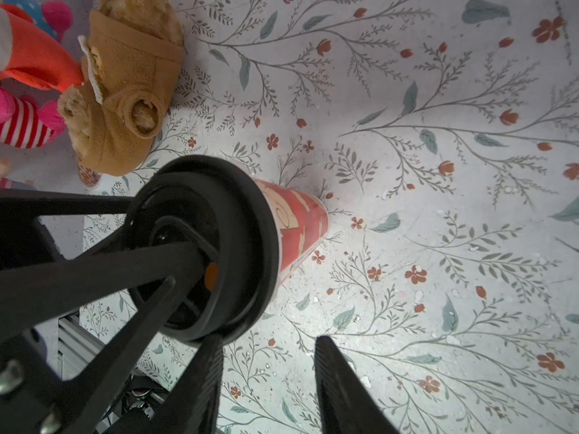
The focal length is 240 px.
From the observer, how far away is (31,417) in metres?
0.07

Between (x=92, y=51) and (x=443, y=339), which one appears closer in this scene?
(x=443, y=339)

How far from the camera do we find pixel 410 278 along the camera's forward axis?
9.61 inches

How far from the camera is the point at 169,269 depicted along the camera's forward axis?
9.6cm

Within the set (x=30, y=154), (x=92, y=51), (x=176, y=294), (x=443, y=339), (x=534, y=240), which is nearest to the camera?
(x=176, y=294)

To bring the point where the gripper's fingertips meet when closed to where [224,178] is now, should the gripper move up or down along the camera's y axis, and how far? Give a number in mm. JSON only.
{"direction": "up", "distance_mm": 66}

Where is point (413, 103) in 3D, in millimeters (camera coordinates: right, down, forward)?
(113, -98, 234)

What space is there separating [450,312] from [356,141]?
17.2 centimetres

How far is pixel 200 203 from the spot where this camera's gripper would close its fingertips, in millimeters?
65

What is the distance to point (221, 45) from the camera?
0.31m

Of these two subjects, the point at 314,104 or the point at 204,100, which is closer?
the point at 314,104

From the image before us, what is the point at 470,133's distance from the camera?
221 mm

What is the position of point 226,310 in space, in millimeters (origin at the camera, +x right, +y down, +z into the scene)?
(-27, 37, 102)

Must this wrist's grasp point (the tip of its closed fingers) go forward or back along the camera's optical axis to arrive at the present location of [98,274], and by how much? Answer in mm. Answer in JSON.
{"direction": "back", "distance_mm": 23}

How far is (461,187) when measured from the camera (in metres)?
0.23

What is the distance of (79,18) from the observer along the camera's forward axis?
0.40 metres

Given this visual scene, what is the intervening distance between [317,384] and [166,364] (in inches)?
15.34

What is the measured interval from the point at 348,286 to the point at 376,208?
0.08 m

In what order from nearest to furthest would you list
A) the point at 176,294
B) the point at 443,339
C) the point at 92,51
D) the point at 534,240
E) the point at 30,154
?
the point at 176,294, the point at 534,240, the point at 443,339, the point at 92,51, the point at 30,154

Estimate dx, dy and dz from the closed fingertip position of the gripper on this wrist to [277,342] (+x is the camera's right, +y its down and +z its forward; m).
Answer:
(-0.008, 0.095, 0.207)

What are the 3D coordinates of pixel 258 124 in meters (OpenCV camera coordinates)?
(-0.039, -0.106, 0.294)

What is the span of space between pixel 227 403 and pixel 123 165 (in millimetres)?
346

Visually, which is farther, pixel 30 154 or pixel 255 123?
pixel 30 154

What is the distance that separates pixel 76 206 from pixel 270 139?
0.670 feet

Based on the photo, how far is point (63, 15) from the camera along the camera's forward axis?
0.37m

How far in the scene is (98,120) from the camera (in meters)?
0.28

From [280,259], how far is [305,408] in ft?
0.87
